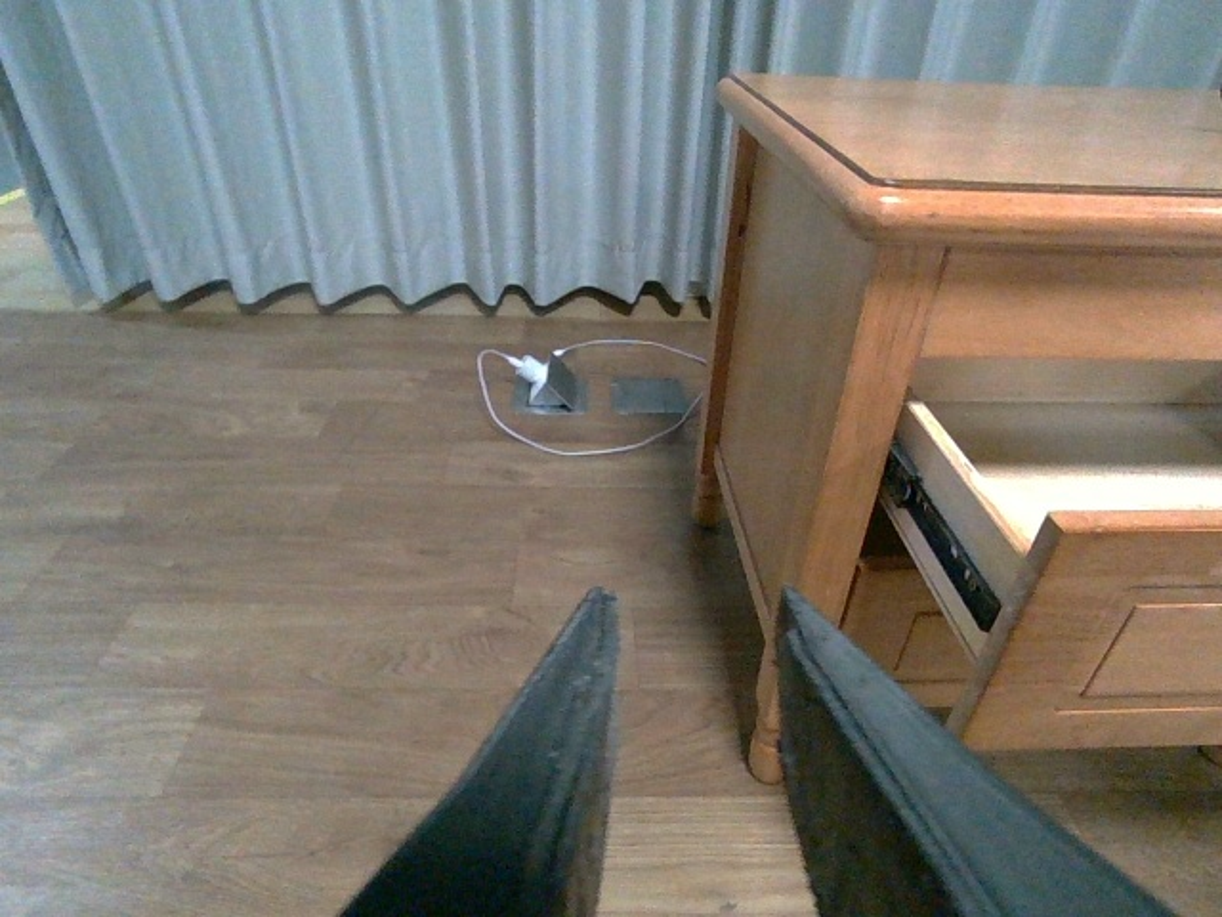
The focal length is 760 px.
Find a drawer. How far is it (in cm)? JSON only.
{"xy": [1070, 522], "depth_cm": 29.5}
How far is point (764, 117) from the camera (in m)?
0.52
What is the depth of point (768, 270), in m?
0.61
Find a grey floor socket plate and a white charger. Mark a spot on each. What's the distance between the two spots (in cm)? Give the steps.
Grey floor socket plate: pixel (655, 394), depth ≈ 125.8 cm
White charger: pixel (545, 375), depth ≈ 122.3 cm
Difference in the image plane ≈ 18.1 cm
Depth difference = 125.8 − 122.3 = 3.5 cm
Straight-line distance = √(difference in the image plane² + depth difference²) = √(18.1² + 3.5²) = 18.4 cm
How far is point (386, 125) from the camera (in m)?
1.30
